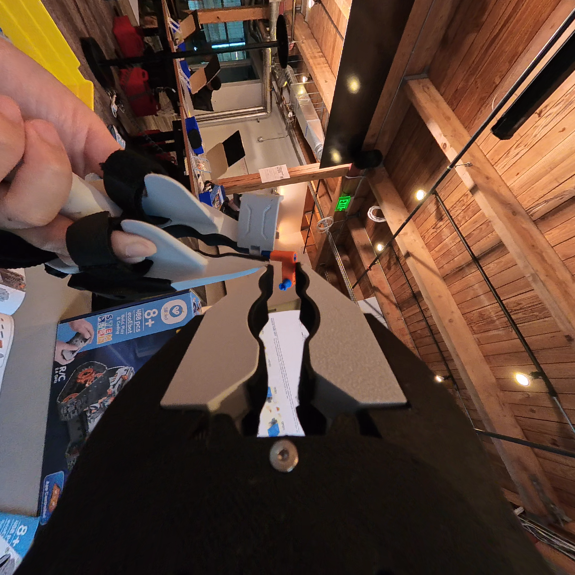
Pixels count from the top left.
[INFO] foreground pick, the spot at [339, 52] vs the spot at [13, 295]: spot at [13, 295]
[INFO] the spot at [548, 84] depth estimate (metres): 1.47
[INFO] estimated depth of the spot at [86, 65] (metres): 2.21
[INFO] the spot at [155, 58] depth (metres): 2.52
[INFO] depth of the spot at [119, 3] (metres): 3.62
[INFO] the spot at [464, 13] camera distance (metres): 2.24
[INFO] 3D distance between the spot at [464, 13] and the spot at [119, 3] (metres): 4.70
